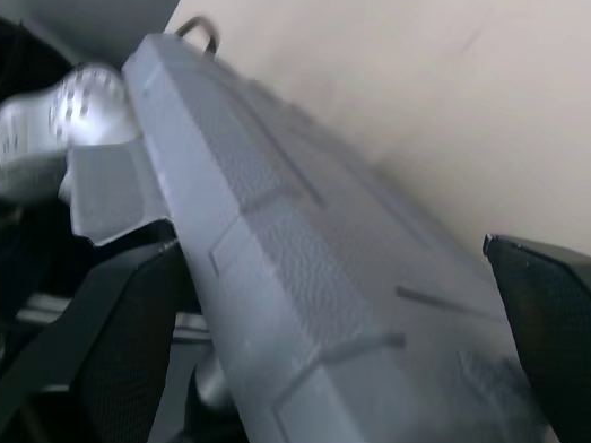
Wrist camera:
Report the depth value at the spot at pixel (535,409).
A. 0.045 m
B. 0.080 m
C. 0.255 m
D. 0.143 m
B
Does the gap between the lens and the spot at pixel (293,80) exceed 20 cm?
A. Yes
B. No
A
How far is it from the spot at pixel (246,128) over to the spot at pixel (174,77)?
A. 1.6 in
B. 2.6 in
A
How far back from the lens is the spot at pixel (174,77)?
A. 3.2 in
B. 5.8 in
B
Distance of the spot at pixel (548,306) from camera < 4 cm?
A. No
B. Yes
A
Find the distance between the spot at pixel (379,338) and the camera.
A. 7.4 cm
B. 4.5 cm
A
